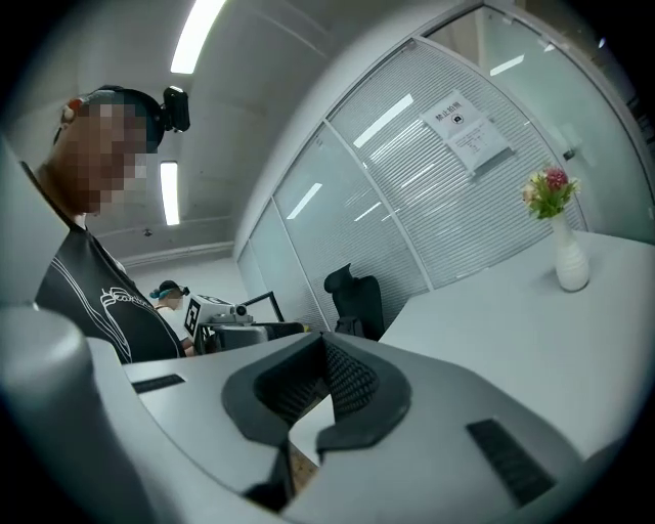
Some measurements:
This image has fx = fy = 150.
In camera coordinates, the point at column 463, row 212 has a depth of 705 mm.
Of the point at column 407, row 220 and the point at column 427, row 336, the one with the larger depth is the point at column 407, row 220.
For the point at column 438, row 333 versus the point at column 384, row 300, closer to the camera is the point at column 438, row 333.
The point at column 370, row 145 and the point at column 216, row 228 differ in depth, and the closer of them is the point at column 370, row 145.
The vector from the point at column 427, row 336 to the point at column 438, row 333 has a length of 44 mm.
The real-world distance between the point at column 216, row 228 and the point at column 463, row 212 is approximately 4499 mm.
